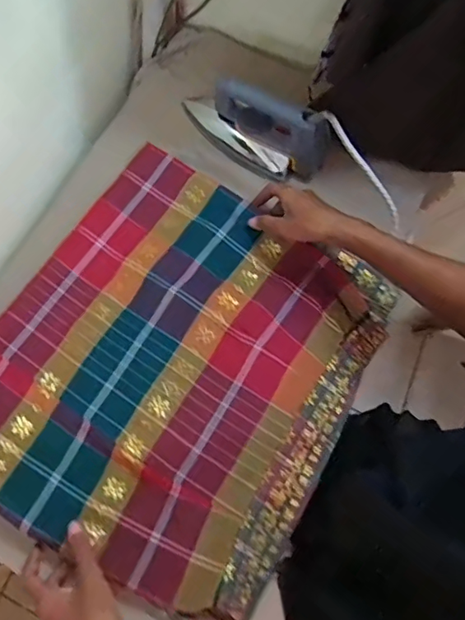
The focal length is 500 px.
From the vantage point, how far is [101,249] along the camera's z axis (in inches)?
26.12

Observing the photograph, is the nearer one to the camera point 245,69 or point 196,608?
point 196,608

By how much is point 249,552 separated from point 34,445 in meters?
0.273

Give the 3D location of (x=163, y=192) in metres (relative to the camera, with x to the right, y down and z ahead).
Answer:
(-0.098, -0.167, 0.687)

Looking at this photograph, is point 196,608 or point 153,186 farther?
point 153,186

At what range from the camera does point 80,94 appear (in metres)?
0.725

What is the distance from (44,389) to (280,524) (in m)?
0.318

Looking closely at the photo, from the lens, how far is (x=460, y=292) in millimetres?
504

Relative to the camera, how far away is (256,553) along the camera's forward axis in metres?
0.586

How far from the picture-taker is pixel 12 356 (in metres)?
0.611

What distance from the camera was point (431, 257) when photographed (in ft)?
1.737

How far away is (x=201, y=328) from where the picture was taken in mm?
633

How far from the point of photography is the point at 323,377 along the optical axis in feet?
2.106

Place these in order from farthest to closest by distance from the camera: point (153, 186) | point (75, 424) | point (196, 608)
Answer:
point (153, 186)
point (75, 424)
point (196, 608)

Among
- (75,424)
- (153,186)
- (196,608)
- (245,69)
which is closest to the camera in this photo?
(196,608)

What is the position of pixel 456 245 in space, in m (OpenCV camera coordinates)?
(0.444, -0.132, 1.035)

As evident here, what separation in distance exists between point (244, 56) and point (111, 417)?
582 mm

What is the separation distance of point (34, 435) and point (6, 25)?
54.0 centimetres

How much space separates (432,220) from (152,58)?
1.990ft

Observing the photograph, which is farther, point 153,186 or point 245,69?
point 245,69

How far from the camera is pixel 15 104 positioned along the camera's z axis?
27.20 inches

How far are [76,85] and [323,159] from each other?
38.6 centimetres

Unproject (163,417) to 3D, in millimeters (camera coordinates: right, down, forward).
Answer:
(-84, 127, 609)
